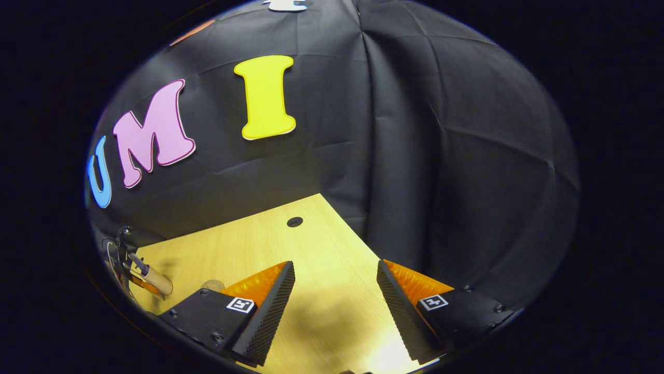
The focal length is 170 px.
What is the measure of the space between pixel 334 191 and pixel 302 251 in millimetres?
346

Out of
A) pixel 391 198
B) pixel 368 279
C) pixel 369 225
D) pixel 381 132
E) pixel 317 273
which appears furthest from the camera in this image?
pixel 369 225

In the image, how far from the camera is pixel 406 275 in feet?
0.346

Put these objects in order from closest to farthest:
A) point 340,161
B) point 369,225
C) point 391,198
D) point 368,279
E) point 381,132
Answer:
point 368,279
point 381,132
point 391,198
point 340,161
point 369,225

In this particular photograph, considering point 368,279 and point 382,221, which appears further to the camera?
point 382,221

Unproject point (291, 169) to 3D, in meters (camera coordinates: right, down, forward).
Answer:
(-0.139, -0.086, 0.555)

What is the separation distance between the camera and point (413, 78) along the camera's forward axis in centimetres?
34.4

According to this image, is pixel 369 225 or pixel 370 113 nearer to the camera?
pixel 370 113

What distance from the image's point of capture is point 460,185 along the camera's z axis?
347mm

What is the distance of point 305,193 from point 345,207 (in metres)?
0.185

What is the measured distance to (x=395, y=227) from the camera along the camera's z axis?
59.2cm

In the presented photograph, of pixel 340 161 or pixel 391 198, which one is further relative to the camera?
pixel 340 161

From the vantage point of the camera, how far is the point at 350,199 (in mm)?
689

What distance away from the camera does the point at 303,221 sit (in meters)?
0.507

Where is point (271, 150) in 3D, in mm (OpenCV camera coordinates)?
(-191, -145, 485)

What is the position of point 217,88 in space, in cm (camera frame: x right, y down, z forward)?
(-32.3, -33.0, 29.4)

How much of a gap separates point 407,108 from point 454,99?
16.4 cm

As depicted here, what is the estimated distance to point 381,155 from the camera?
526mm

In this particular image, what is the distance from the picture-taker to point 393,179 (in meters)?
0.529

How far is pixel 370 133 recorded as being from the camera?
546mm

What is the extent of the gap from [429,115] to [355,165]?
13.55 inches

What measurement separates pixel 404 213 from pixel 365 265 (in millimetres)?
306

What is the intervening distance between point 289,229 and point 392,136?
45.3 cm
